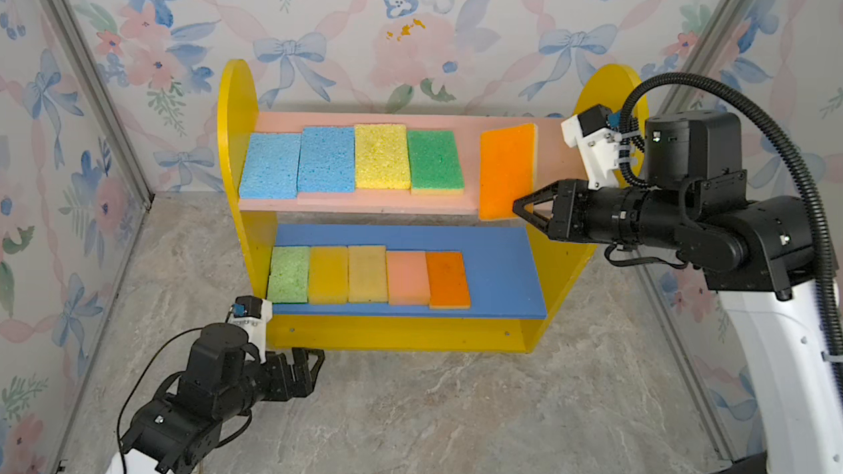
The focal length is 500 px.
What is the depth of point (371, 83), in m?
1.040
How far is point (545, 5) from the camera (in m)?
0.914
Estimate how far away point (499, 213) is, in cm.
62.3
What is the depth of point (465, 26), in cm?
94.4
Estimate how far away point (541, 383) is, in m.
0.928
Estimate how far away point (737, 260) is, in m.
0.383
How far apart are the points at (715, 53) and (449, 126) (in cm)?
59.8
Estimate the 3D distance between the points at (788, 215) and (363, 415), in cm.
68.5
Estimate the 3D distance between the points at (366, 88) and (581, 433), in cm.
77.5
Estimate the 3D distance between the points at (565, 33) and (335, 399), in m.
0.820
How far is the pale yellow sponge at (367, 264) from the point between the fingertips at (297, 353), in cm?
21.3
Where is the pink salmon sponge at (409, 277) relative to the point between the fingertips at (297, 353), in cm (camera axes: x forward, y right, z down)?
9.2, 18.5, -11.3
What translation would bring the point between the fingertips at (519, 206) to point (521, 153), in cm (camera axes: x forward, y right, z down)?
-0.3, 0.2, -6.5
